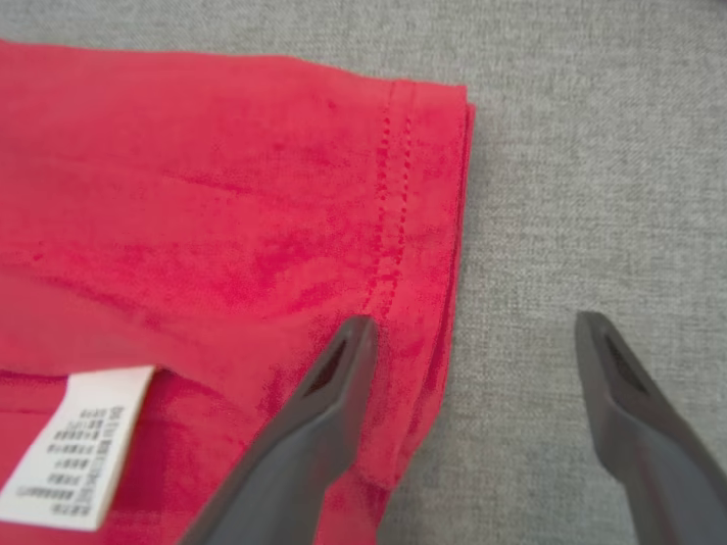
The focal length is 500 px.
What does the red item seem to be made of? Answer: Soft fabric
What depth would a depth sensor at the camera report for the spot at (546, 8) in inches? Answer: approximately 5.0 inches
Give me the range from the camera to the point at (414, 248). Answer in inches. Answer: approximately 4.4 inches
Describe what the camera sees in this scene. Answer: A red garment or piece of cloth with a double-stitched edge lies on a grey woven-looking surface. A white label with printed text shows at the lower left. Two dark gripper fingers reach in from the bottom of the view, one over the cloth and the other over the grey surface.
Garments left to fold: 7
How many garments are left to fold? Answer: 7 garments
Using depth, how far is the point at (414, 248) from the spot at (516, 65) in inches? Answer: approximately 2.2 inches
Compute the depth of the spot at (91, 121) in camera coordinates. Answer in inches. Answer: approximately 5.2 inches
